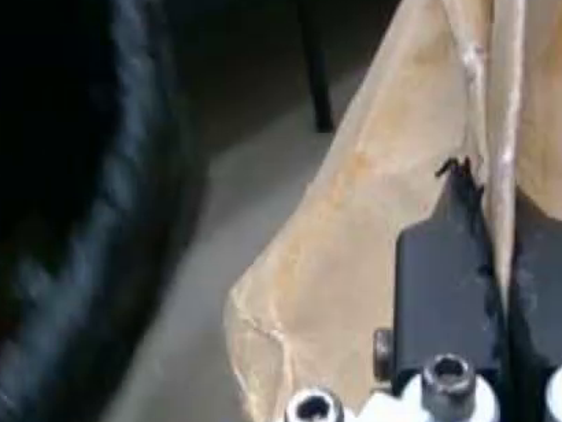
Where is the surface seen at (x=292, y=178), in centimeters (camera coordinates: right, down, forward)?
(1.8, -3.1, 87.6)

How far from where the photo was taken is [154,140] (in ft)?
0.87

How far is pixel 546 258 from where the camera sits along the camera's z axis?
0.11m

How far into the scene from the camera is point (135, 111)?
266 mm

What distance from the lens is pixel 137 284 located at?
0.877 feet

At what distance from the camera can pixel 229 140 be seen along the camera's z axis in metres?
1.00

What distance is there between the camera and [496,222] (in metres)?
0.11

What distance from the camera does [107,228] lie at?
0.26 m

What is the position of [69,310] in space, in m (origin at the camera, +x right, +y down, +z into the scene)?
(-0.072, 0.026, 0.252)

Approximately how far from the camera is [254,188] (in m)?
0.88

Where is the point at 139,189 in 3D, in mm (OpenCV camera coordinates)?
(-50, -6, 259)

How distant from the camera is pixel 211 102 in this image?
1127mm
